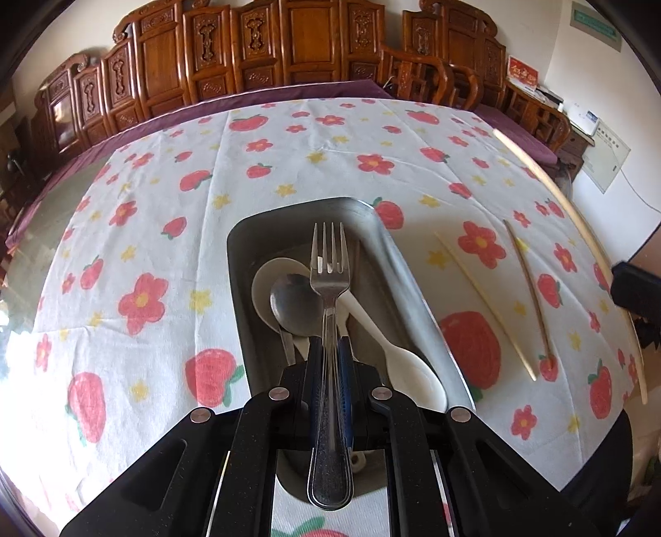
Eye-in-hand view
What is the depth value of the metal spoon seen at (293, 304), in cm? approximately 18.2 centimeters
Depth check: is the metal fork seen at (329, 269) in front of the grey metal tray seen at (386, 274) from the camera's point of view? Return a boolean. true
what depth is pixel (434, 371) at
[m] approximately 0.162 meters
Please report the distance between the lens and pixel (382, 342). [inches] approximately 7.4 inches
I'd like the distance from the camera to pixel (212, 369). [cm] approximately 18.2 centimeters
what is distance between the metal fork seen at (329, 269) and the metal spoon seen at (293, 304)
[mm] approximately 39 millimeters
